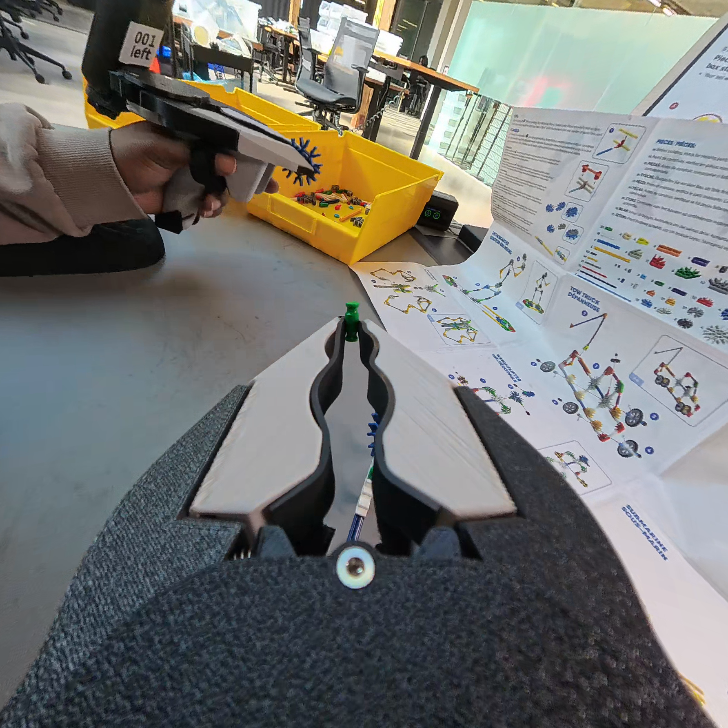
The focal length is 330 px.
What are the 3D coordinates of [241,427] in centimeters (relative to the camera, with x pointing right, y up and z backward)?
(-3.1, -1.6, -8.2)

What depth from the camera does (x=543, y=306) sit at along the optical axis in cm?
41.8

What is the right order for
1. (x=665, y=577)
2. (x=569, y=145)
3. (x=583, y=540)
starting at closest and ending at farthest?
(x=583, y=540), (x=665, y=577), (x=569, y=145)

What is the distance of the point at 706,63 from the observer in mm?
313

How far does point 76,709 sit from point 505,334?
0.46 meters

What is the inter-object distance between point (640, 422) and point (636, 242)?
0.17 metres

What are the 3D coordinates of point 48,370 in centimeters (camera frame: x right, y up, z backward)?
(-22.3, -0.4, -22.5)

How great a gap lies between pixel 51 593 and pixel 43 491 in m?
0.05

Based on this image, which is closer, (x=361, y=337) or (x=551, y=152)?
(x=361, y=337)

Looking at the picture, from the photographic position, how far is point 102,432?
8.18 inches

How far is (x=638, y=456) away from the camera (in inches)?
12.40

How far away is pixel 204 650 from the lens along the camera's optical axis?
0.04 metres

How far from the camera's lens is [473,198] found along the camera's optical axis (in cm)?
402.3

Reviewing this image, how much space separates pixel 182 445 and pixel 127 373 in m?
0.21

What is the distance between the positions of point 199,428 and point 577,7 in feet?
18.52

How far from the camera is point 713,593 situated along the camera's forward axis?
9.90 inches

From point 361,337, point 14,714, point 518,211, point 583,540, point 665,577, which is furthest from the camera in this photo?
point 518,211

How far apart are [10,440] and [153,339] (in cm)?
11.0

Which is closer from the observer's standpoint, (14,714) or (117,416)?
(14,714)

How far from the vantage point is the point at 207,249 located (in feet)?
1.28

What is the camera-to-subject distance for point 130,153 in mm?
261

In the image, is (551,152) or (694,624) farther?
(551,152)

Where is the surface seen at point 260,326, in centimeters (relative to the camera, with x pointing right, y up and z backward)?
(-10.2, 3.7, -31.9)
